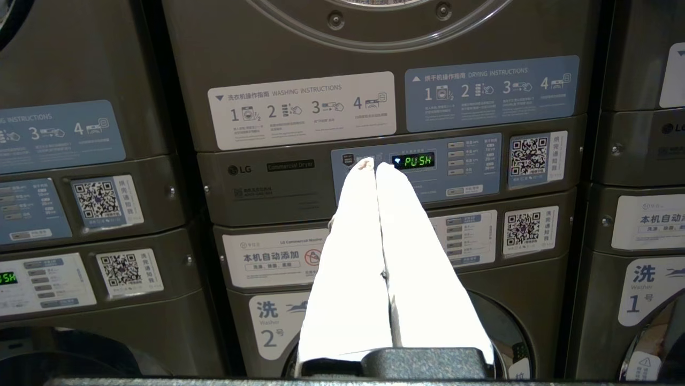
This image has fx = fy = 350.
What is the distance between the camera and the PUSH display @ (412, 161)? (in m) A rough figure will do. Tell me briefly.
The camera sees the PUSH display @ (412, 161) at a depth of 0.57 m.
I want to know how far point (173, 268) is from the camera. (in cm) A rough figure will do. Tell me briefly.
From where the picture was taken, point (173, 268) is about 63 cm away.
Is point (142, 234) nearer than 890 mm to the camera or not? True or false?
true
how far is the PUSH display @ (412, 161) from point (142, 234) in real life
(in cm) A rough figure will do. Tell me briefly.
Between point (142, 234) and the PUSH display @ (412, 161), the distance is 48 cm.
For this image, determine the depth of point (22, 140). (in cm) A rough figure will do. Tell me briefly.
The z-distance from the camera to point (22, 140) is 53 cm.
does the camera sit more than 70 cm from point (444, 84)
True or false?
false
